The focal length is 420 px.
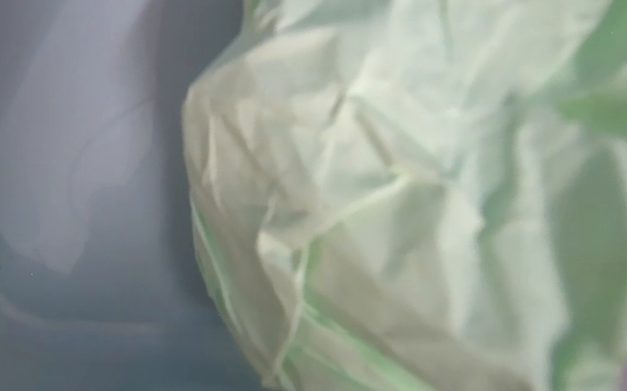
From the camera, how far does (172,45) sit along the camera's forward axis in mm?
73

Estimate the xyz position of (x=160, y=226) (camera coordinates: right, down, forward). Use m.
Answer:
(-0.032, 0.006, 0.084)

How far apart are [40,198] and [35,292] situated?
0.82 inches

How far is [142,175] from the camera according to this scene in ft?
0.261

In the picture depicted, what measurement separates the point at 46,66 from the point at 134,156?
0.024 meters

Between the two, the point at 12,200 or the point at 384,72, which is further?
the point at 12,200

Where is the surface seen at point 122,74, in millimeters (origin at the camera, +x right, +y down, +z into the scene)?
(-36, -22, 73)

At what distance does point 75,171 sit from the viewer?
0.250 feet

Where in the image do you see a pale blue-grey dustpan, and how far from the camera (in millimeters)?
(28, 129), 72 millimeters

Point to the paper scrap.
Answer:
[412,129]

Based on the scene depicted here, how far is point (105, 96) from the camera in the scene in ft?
0.240

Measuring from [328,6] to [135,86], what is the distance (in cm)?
4.4

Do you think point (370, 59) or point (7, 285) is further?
point (7, 285)

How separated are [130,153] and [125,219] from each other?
1.4 centimetres

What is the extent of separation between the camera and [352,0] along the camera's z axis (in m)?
0.048

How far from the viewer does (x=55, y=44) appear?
0.068 meters

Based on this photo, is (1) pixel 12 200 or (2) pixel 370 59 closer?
(2) pixel 370 59

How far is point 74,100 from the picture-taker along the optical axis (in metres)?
0.072

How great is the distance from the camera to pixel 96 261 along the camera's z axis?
3.25 inches
